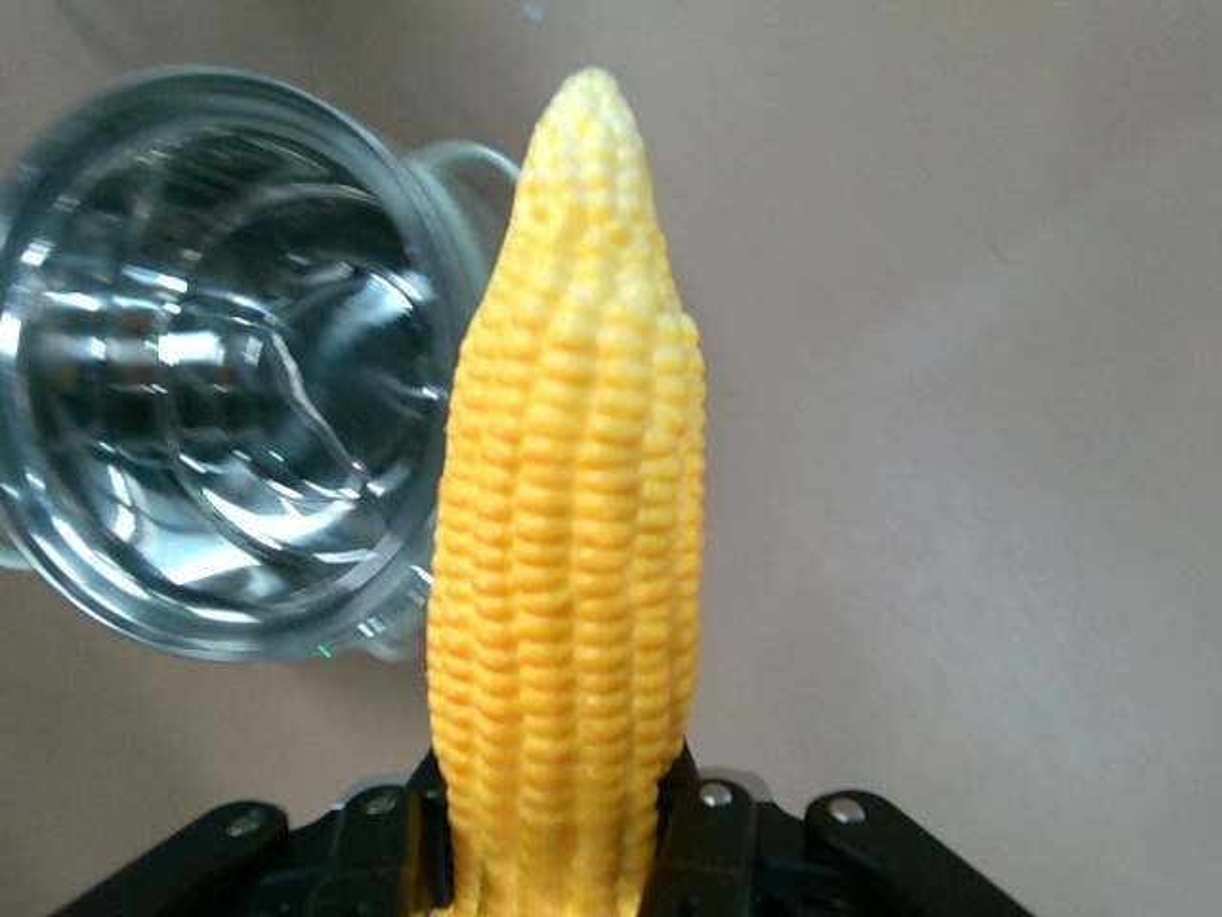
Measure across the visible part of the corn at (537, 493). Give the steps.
Actual span ≈ 4.2 cm
Edge pixels: (439, 489), (700, 500)
Apparent span = sqrt((700 - 439)^2 + (500 - 489)^2) = 261 px
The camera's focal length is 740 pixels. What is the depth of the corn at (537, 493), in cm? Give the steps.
Depth = focal length * actual span / apparent span = 740 * 4.2 / 261 = 11.9 cm
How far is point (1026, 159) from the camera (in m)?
0.356
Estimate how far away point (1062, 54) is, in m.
0.348
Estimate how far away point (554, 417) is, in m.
0.106
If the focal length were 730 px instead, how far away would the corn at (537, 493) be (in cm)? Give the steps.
Depth = focal length * actual span / apparent span = 730 * 4.2 / 261 = 11.7 cm
